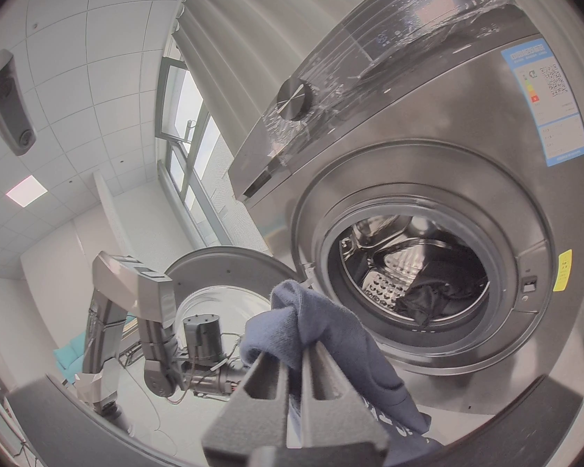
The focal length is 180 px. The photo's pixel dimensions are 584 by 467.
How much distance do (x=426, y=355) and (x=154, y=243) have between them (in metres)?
4.19

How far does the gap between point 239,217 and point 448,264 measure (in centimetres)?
224.1

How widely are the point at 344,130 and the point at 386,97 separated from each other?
0.06 meters

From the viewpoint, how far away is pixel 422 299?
0.34 meters

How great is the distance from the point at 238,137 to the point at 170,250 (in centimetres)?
320.5

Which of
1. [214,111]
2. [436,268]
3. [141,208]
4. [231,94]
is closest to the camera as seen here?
[436,268]

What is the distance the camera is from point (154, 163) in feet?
9.97

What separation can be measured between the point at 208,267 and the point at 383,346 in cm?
42.3

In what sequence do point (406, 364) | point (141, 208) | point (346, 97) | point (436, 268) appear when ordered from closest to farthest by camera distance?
point (346, 97)
point (406, 364)
point (436, 268)
point (141, 208)

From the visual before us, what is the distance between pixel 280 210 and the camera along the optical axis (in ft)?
1.17

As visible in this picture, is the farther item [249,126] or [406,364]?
[249,126]

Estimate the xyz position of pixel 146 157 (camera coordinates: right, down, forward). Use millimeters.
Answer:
(-2798, -1466, 2711)

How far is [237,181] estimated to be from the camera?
404 mm

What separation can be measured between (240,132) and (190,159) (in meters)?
1.81

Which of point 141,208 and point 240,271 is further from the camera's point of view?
point 141,208

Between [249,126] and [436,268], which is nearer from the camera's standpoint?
[436,268]

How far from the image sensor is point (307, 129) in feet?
0.72

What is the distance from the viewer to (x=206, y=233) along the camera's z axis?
328.4 cm

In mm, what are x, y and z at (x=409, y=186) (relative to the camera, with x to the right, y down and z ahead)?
(137, -55, 185)

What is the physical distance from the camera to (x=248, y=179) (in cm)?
36.7

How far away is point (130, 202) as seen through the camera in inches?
119.06

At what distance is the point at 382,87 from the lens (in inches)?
5.50

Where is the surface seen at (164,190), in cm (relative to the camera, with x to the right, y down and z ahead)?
(-286.7, -97.3, 345.8)
